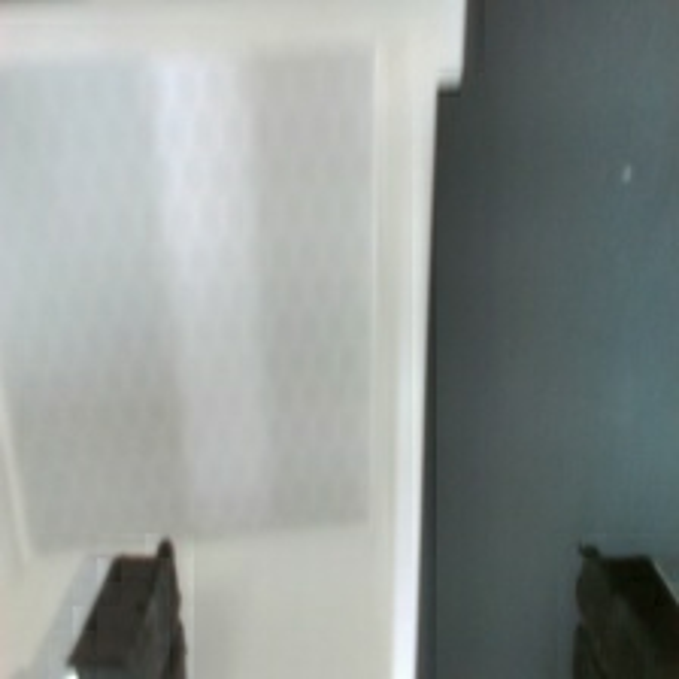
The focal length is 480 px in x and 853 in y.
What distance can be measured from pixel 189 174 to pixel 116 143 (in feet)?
0.055

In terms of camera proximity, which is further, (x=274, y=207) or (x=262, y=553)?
(x=262, y=553)

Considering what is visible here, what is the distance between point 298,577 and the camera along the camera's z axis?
14.0 centimetres

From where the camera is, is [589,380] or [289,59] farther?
[589,380]

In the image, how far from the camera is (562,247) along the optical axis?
12.6 cm

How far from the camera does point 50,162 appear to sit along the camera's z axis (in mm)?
113

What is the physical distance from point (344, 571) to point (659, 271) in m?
0.098

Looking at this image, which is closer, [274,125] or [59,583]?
[274,125]

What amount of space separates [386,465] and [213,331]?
0.170ft

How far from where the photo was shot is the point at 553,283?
0.128 meters

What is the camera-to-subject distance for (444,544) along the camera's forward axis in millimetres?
144

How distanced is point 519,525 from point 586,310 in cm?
4.1

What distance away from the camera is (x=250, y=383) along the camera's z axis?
0.128m

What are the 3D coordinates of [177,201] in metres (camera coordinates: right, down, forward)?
(-0.041, -0.018, 0.116)

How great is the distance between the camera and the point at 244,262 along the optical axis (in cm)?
12.1

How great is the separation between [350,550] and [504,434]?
1.90 inches

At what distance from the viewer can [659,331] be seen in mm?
133

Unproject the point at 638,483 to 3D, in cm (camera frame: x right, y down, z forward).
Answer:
(8.8, 2.5, 14.3)

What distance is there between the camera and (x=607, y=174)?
12.2 cm

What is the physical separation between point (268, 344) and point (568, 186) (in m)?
0.080

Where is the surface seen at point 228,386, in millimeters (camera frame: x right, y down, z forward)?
(-31, 8, 128)
